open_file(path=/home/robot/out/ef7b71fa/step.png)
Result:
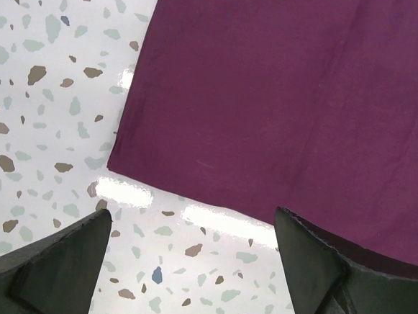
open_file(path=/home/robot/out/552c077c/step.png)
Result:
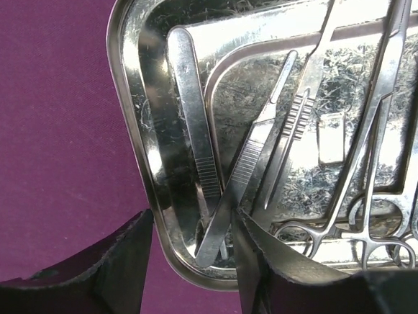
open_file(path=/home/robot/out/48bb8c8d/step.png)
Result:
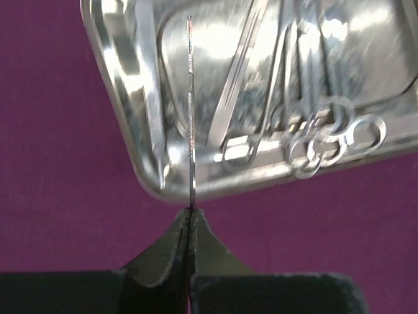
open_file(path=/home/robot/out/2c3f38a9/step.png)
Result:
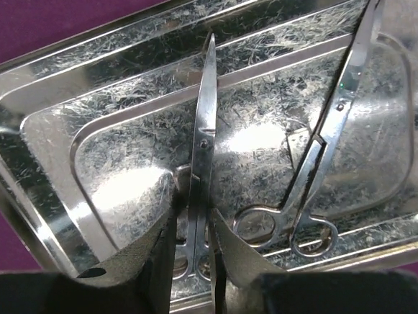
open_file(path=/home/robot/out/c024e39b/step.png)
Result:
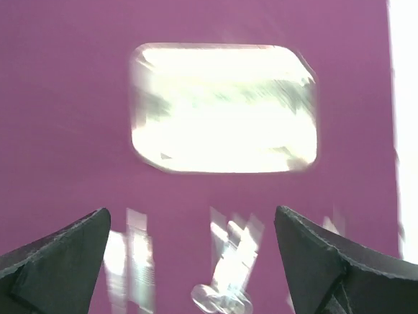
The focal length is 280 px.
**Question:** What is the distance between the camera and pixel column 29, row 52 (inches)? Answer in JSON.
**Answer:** {"result_in": 14.2}

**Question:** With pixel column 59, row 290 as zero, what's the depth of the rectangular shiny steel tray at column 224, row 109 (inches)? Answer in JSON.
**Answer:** {"result_in": 12.0}

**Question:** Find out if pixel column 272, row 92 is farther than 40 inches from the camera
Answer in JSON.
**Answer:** {"result": false}

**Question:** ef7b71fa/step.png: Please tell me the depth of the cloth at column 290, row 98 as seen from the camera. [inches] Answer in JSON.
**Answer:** {"result_in": 12.0}

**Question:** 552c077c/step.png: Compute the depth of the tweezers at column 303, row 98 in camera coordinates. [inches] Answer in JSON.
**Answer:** {"result_in": 5.0}

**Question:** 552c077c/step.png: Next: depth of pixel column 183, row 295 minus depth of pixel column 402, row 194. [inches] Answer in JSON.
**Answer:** {"result_in": 1.7}

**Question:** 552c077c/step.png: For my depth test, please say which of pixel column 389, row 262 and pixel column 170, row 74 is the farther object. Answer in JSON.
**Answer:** {"result": "pixel column 389, row 262"}

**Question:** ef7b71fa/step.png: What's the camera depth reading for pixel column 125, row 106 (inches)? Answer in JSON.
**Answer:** {"result_in": 11.6}

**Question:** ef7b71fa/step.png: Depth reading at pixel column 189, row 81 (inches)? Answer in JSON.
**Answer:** {"result_in": 11.7}

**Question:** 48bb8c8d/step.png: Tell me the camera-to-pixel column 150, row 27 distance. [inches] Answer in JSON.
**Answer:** {"result_in": 7.1}

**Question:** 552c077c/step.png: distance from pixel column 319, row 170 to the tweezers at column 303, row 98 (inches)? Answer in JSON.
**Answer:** {"result_in": 1.5}

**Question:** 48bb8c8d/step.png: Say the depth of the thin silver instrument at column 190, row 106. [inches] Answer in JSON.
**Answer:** {"result_in": 7.7}

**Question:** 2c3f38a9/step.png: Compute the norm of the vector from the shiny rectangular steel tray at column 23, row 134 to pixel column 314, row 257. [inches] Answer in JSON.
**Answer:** {"result_in": 6.7}

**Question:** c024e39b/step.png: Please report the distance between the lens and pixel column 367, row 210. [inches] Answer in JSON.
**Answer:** {"result_in": 16.9}

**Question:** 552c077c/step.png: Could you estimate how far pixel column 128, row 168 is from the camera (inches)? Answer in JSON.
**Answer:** {"result_in": 5.9}

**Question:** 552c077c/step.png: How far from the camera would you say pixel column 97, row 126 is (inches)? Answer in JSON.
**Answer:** {"result_in": 5.7}

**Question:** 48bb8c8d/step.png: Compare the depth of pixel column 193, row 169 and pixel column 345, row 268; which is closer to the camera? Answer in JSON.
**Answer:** {"result": "pixel column 193, row 169"}

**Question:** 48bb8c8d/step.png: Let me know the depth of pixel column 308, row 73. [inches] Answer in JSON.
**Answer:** {"result_in": 7.6}

